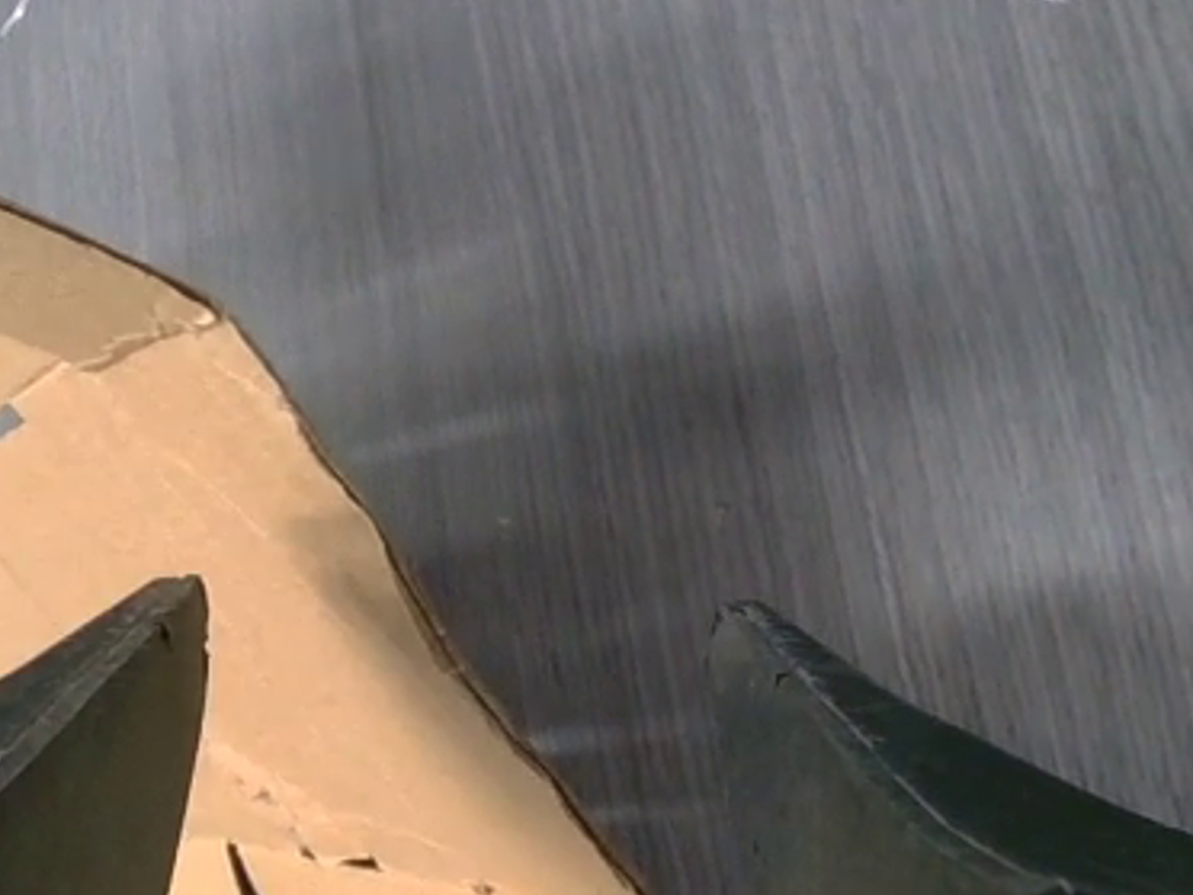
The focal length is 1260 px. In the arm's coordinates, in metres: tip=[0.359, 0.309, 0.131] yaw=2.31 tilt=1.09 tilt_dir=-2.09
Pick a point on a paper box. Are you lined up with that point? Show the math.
Paper box: pixel (312, 797)
Where the gripper would land if lowered vertically: (757, 624)
Gap right in the image ≈ -0.068 m
Gap up in the image ≈ -0.033 m
Image right, in the arm's axes = (cos(yaw), sin(yaw)) = (cos(2.31), sin(2.31)) = (-0.674, 0.739)
Image up, in the arm's axes = (-sin(yaw), cos(yaw)) = (-0.739, -0.674)
Move = gap right × image right + gap up × image up = -0.068 × (-0.674, 0.739) + (-0.033) × (-0.739, -0.674) = (0.070, -0.028) m
Goal = tip + move = (0.359, 0.309) + (0.070, -0.028) = (0.429, 0.281) m
Length of the move = √(0.070² + (-0.028)²) = 0.075 m
Lined up (within 0.02 m)? 0.075 ≥ 0.02, so no
